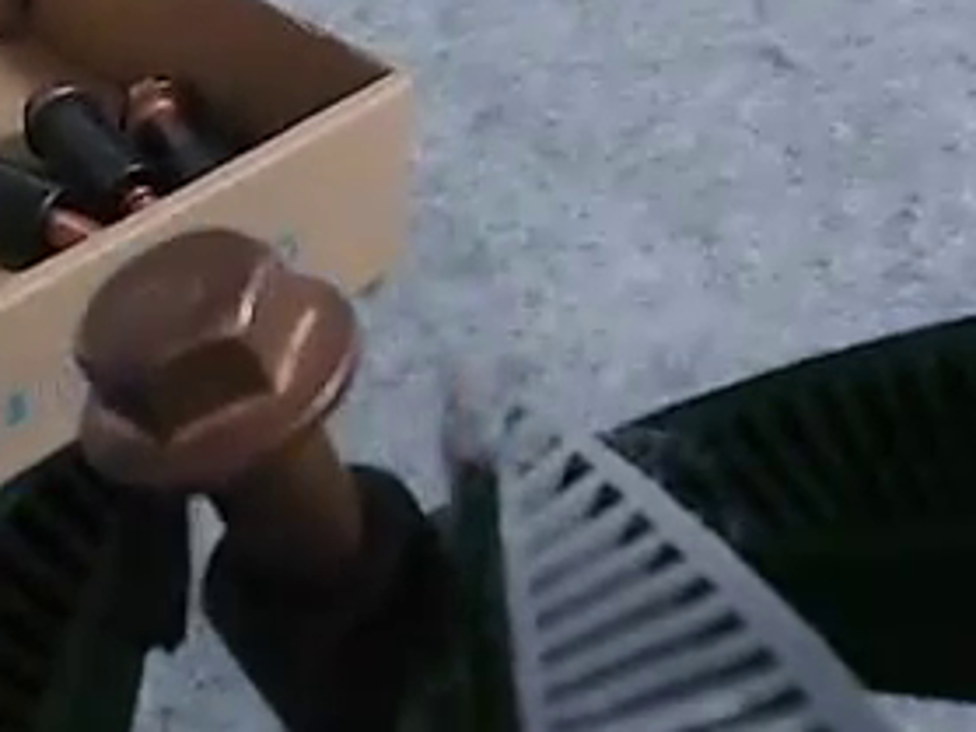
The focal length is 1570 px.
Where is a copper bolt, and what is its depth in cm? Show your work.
Position in the image: (218, 358)
Edge pixels: (86, 409), (335, 404)
Span in the image = sqrt((335 - 86)**2 + (409 - 404)**2) = 249 px
True span ~ 1.7 cm
Depth = focal length * true span / span in the image = 1570 * 1.7 / 249 = 10.7 cm
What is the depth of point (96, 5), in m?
0.408
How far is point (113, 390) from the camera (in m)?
0.104
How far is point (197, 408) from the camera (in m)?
0.102
